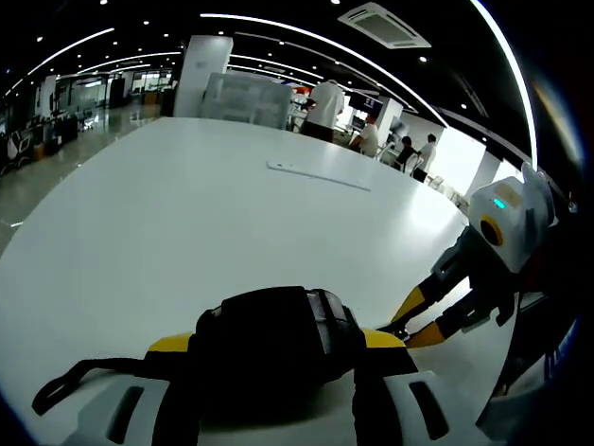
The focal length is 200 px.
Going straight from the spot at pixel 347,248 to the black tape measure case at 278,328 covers 22 cm.
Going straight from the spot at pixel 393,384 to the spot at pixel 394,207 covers 52 cm.
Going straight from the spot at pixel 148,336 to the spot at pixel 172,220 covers 14 cm.
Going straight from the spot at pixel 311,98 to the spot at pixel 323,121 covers 48 cm.
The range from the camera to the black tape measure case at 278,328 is 7 cm.
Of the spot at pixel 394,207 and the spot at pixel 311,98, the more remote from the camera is the spot at pixel 311,98.
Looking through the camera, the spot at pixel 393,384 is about 5 cm away.
